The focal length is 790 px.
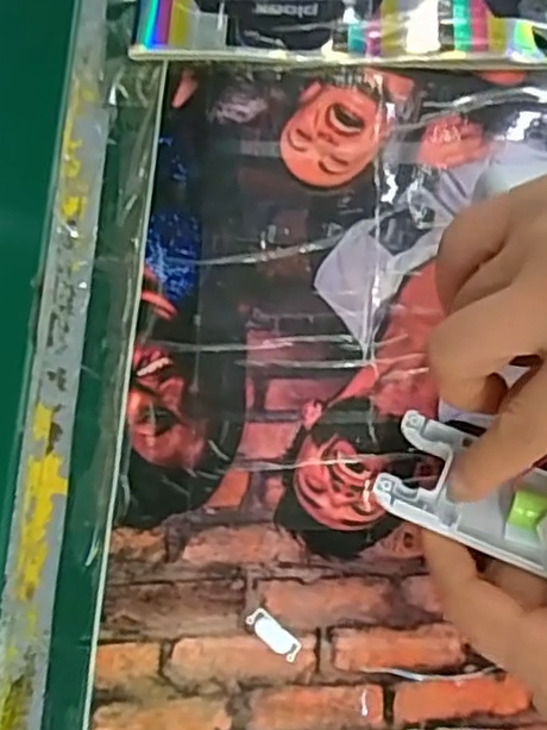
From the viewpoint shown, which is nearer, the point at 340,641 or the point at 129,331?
the point at 340,641

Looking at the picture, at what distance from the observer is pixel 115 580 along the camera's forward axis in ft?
1.02

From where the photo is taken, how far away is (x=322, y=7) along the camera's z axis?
0.41 m

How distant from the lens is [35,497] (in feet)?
1.08

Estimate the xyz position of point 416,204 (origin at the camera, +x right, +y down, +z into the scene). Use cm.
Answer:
(6.7, -7.4, 36.6)

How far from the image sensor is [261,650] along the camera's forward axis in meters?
0.30

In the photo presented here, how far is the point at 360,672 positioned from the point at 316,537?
0.176ft

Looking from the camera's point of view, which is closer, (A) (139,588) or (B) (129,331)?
(A) (139,588)

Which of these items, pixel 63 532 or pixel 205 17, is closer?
pixel 63 532

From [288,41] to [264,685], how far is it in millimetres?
302

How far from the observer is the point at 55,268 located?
1.216 ft

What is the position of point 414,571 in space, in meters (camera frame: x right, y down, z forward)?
(0.056, 0.082, 0.308)

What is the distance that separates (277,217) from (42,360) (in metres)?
0.12

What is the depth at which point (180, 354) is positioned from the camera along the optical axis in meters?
0.34

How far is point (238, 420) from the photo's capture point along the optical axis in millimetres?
334

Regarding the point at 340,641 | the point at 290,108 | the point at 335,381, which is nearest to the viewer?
the point at 340,641

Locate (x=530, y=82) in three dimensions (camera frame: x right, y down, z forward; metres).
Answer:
(0.127, -0.138, 0.387)

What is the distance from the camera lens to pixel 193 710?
29.4cm

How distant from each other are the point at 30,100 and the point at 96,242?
71.2cm

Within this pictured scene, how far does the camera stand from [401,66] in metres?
0.39

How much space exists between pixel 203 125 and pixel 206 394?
13.7 centimetres

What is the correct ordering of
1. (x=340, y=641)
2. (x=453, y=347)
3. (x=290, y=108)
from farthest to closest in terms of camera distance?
(x=290, y=108) > (x=340, y=641) > (x=453, y=347)

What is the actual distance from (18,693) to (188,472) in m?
0.10
